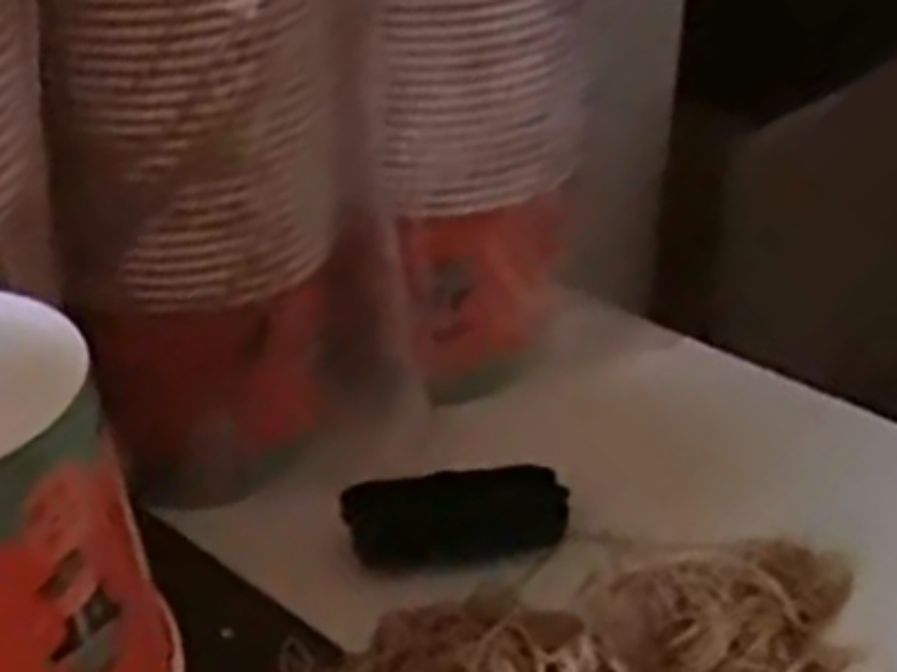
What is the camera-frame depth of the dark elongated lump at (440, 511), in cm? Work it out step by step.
Edges: (346, 526), (569, 508)
Real size parallel to the image plane ≈ 11.1 cm
Size in the image = √((569 - 346)² + (526 - 508)²) = 224 px
Focal length ≈ 1450 px
Distance from the camera = focal length × real size / size in the image = 1450 × 11.1 / 224 = 71.9 cm
